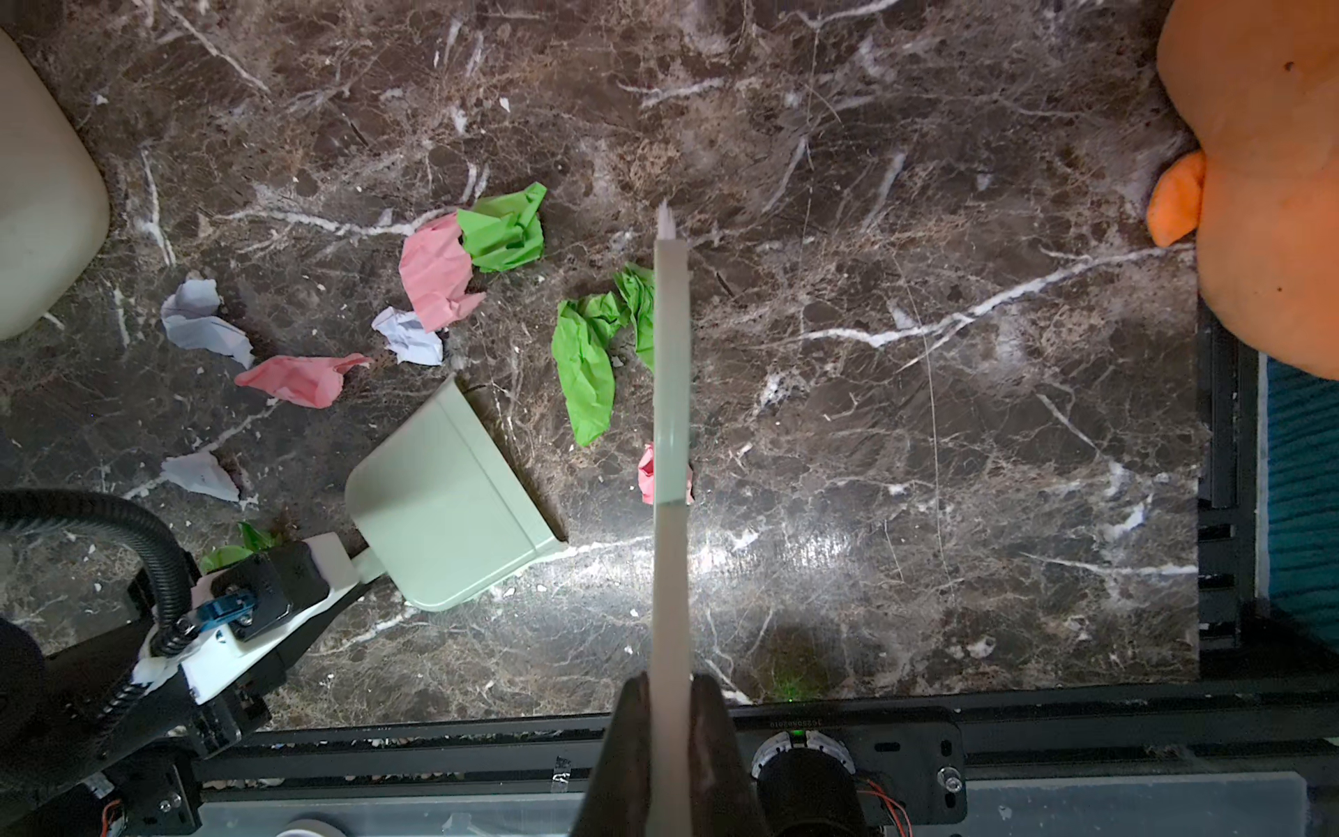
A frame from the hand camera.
Operator: To get the pink scrap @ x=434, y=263 to the horizontal middle of the wrist-camera image, which way does it need to be moved sideways?
Robot: right
Operator: I'm curious, is the pink scrap narrower than 0.067 m?
Robot: yes
Operator: To reach the pink scrap, which vertical direction in the picture must the pale green dustpan travel?
Robot: up
